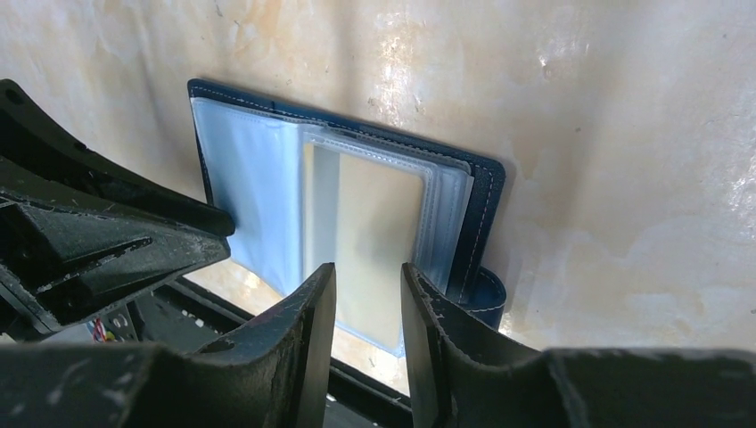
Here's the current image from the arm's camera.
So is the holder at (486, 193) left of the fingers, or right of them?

Right.

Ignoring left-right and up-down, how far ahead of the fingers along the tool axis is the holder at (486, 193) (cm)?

1.0 cm.

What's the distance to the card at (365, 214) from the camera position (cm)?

15.6 cm.

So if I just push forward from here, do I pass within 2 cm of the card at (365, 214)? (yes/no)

Yes.

